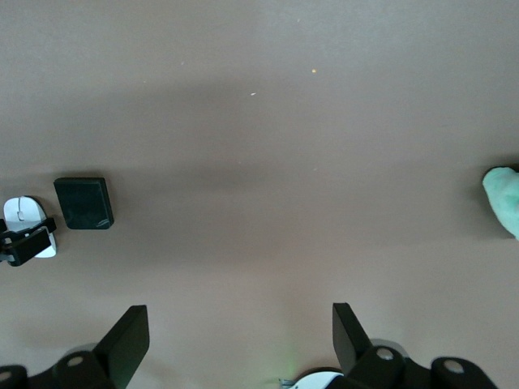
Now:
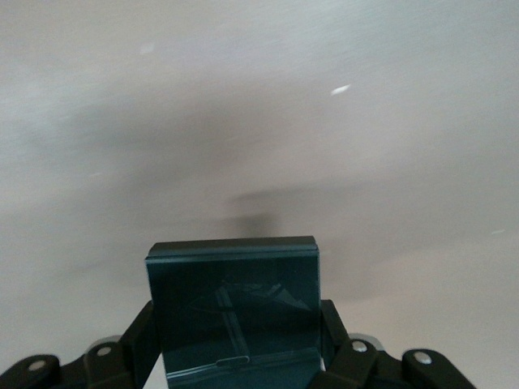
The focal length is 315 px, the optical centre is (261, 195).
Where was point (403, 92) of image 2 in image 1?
[280, 99]
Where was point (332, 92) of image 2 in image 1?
[252, 93]
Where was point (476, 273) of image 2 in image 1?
[308, 187]
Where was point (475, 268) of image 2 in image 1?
[308, 184]
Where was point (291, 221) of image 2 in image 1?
[229, 143]
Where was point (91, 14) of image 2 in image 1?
[167, 45]
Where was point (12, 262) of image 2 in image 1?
[108, 136]
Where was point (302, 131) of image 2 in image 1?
[239, 106]
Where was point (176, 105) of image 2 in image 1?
[191, 85]
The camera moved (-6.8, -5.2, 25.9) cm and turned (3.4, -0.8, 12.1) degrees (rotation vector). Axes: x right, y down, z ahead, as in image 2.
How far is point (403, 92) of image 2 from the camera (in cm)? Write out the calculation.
In image 1: (280, 99)
Lens distortion: small
Corrected for the turn = (280, 99) rotated by (-3.4, 0.8, -12.1) degrees = (266, 117)
Parallax in x = 266 - 403 = -137 px
Pixels from centre = 266 - 261 = 5 px
Depth = (focal length * move right - pixels from centre * move ahead) / parallax = (315 * (-6.8) - 5 * 25.9) / (-137) = (-2142 - 129.5) / (-137) = -2271.5 / (-137) = 16.6 cm
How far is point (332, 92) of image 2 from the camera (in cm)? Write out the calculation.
In image 1: (252, 93)
Lens distortion: small
Corrected for the turn = (252, 93) rotated by (-3.4, 0.8, -12.1) degrees = (238, 117)
Parallax in x = 238 - 332 = -94 px
Pixels from centre = 238 - 261 = -23 px
Depth = (focal length * move right - pixels from centre * move ahead) / parallax = (315 * (-6.8) - (-23) * 25.9) / (-94) = (-2142 - (-595.7)) / (-94) = -1546.3 / (-94) = 16.4 cm
